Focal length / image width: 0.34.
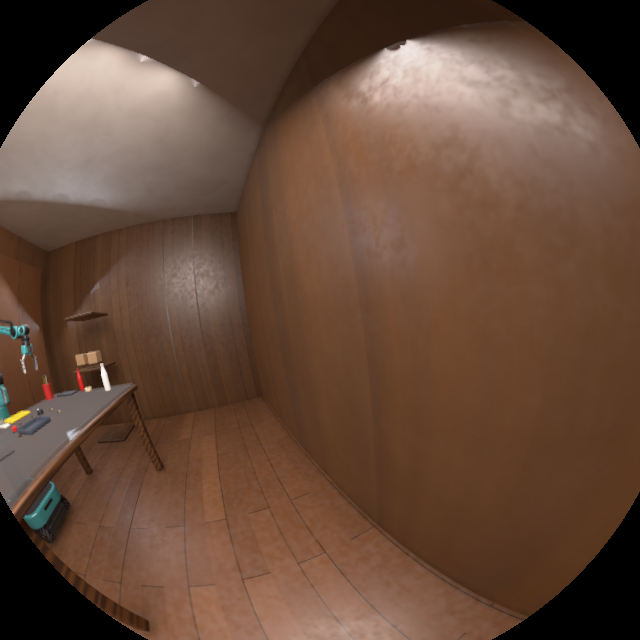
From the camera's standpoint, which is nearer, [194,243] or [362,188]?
[362,188]

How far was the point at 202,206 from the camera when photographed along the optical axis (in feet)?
7.500

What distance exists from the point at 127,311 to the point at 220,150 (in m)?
2.212

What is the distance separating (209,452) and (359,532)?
56.95 inches

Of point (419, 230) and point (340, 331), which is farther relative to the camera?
point (340, 331)

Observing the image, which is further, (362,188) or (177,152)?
(177,152)

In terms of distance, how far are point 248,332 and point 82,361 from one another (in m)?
2.249

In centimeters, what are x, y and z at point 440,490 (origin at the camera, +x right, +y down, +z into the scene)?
(34.8, 49.2, 42.8)

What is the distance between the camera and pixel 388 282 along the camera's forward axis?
0.547 m

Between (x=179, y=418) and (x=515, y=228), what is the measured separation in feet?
10.604

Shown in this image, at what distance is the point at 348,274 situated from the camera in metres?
0.697

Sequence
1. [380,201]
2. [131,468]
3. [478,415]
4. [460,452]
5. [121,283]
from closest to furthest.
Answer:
1. [478,415]
2. [460,452]
3. [380,201]
4. [131,468]
5. [121,283]

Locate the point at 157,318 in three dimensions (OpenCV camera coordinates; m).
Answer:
(-2.063, -0.019, 2.249)

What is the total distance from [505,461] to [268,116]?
220.4cm

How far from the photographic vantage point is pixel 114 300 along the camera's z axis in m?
1.946

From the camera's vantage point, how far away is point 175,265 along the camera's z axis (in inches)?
92.71

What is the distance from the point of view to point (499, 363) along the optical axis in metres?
0.306

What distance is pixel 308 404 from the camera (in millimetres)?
1252

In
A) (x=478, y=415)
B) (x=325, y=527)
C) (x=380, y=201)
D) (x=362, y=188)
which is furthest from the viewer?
(x=325, y=527)

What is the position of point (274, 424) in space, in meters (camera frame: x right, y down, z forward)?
(-0.467, 1.072, 2.038)

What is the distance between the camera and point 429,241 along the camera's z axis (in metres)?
0.410

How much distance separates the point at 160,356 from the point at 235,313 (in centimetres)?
117.9

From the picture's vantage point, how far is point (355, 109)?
0.465 meters
